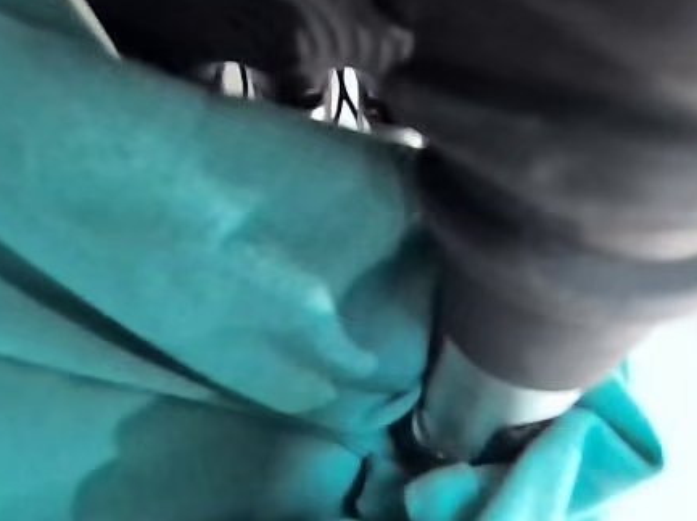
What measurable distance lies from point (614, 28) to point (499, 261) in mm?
26

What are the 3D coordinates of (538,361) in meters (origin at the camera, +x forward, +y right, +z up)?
(0.068, 0.027, -0.014)

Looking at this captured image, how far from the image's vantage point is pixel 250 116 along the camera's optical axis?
7.0 centimetres

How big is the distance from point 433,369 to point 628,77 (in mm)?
46

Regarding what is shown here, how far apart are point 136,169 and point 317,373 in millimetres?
38

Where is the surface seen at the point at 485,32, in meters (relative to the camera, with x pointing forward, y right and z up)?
(0.050, 0.013, 0.022)

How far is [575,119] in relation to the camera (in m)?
0.051

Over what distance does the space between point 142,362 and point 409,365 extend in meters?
0.041

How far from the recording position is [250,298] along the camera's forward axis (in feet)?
0.233

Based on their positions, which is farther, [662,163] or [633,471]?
[633,471]

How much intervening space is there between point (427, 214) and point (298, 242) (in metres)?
0.019

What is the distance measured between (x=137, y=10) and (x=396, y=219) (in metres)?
0.053

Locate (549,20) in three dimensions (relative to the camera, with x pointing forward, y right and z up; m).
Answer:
(0.046, 0.018, 0.022)

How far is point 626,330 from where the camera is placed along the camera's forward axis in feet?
0.204

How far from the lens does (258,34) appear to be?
78 mm

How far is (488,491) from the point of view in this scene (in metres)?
0.073

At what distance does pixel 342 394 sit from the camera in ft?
0.250

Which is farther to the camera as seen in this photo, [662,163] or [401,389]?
[401,389]

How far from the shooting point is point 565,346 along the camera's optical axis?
6.5cm

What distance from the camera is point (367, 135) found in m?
0.073
